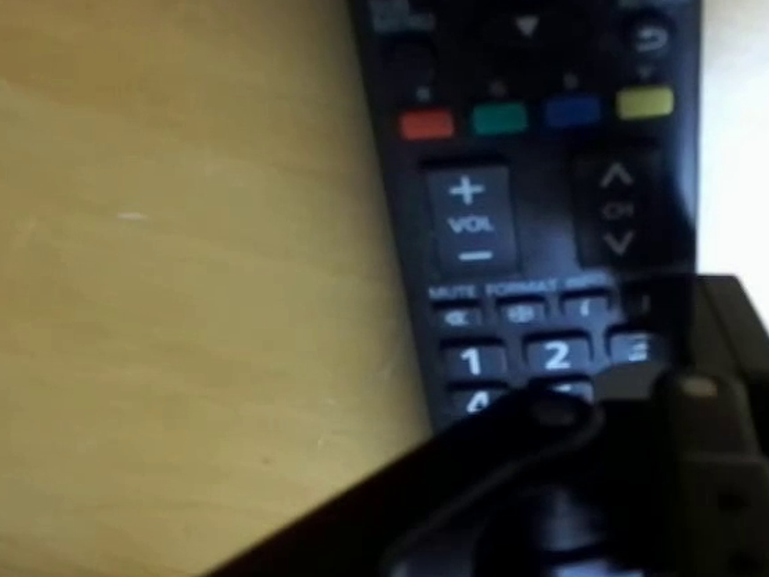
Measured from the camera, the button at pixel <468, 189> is 15.9 centimetres away.
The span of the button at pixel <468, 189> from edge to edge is 1.3 centimetres.
